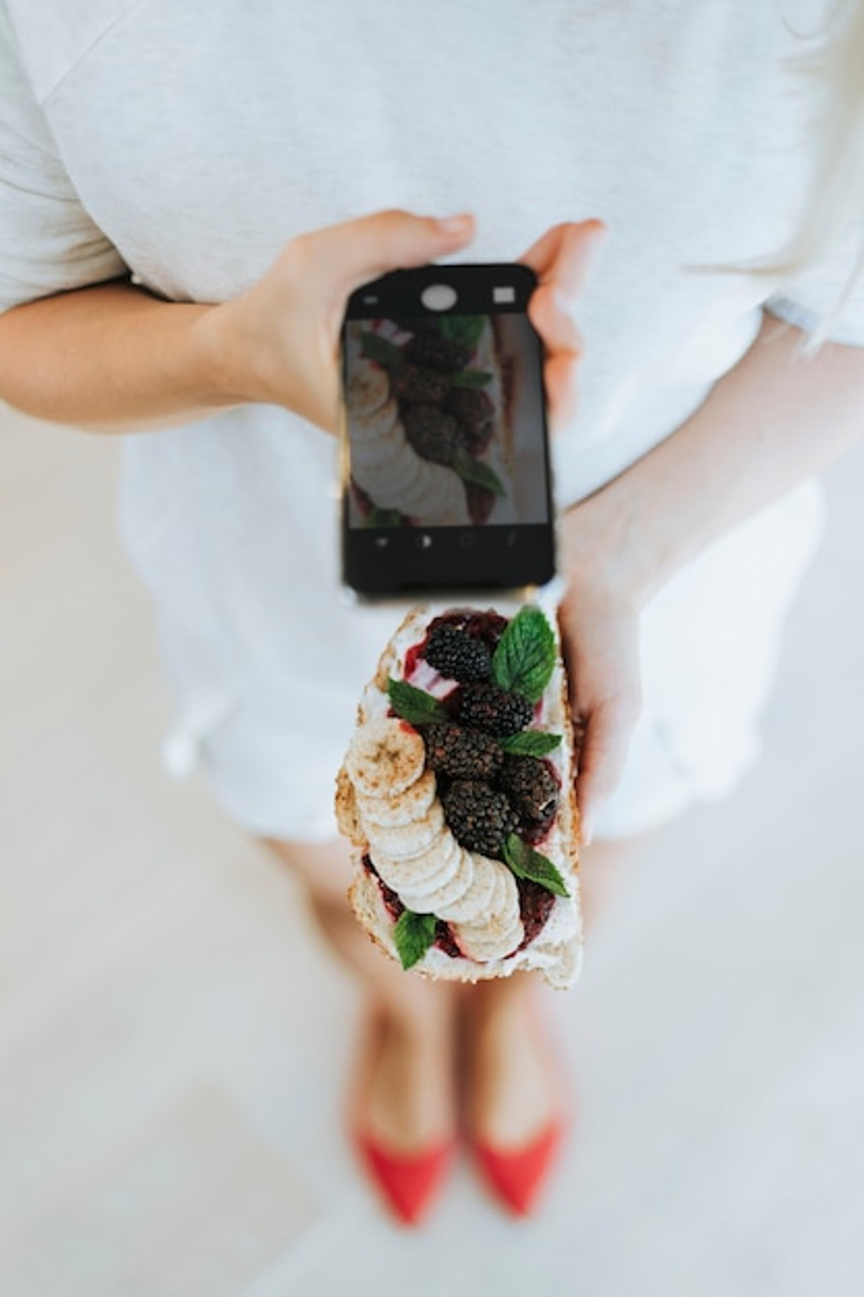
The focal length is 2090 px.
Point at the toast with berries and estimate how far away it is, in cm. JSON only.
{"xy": [465, 800], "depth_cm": 86.7}
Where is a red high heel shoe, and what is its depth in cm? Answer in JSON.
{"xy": [533, 1153], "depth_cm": 145.8}
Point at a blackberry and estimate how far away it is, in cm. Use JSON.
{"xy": [477, 815], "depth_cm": 86.6}
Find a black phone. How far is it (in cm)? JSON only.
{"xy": [446, 434], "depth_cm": 78.9}
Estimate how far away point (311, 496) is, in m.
0.989
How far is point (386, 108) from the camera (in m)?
0.821
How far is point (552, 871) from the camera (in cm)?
87.8
